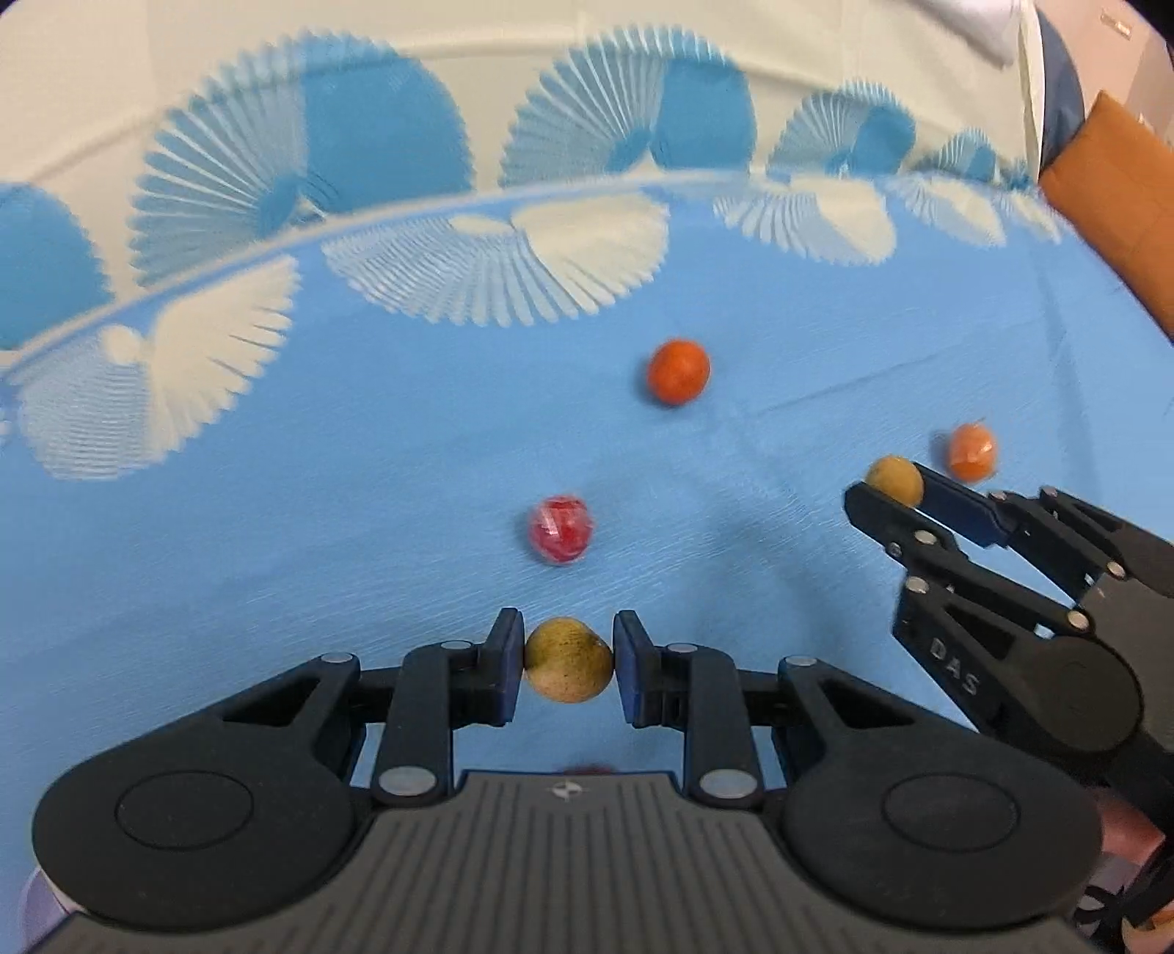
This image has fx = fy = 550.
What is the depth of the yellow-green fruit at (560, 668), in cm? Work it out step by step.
Real size ≈ 2.2 cm
Edge pixels: (539, 693), (593, 632)
Apparent size = √((593 - 539)² + (693 - 632)²) = 81 px
Depth = focal length · real size / apparent size = 550 · 2.2 / 81 = 14.9 cm
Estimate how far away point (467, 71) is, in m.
0.307
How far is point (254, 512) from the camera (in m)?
0.252
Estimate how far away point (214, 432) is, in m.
0.275
